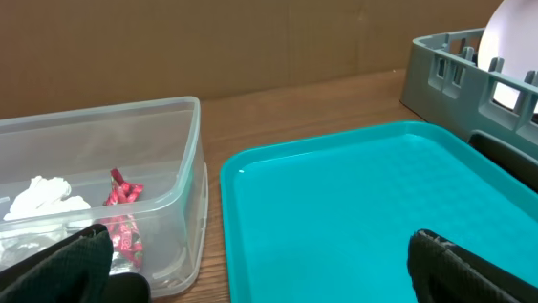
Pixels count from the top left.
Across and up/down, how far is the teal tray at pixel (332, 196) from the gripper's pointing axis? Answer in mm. right: 79 mm, down: 145 mm
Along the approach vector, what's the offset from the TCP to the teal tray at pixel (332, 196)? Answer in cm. around 20.8 cm
